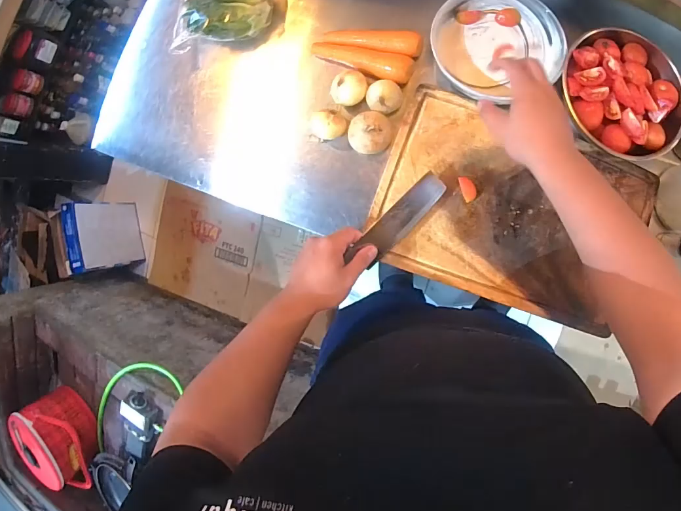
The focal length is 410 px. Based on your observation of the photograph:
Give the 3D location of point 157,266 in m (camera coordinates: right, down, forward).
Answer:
(-0.815, 0.047, 1.653)

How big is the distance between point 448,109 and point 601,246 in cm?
35.9

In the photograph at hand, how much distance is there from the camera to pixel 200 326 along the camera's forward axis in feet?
4.658

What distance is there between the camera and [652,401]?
10.49 inches

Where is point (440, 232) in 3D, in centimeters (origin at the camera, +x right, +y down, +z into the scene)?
(15.7, -3.7, 62.5)

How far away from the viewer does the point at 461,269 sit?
61.7 cm

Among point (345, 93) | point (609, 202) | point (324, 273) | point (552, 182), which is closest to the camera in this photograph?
point (609, 202)

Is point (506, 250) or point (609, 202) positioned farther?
point (506, 250)

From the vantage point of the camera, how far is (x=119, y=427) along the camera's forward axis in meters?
1.008

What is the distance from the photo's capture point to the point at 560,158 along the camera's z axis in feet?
1.274

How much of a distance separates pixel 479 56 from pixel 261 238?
112.1 centimetres

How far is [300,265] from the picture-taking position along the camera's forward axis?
576mm

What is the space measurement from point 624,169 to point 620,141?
0.069 metres

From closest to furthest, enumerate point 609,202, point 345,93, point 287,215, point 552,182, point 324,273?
point 609,202 → point 552,182 → point 324,273 → point 345,93 → point 287,215

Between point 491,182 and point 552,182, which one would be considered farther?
point 491,182

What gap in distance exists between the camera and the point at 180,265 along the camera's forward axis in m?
1.616

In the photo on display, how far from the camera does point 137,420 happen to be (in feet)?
2.930

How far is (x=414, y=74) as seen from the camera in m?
0.641

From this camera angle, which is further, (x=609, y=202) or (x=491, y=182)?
(x=491, y=182)

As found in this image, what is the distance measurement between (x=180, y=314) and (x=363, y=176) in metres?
1.107

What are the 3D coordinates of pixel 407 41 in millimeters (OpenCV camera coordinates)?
(98, -360, 607)

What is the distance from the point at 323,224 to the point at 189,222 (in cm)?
109.5

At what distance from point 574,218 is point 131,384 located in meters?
1.093
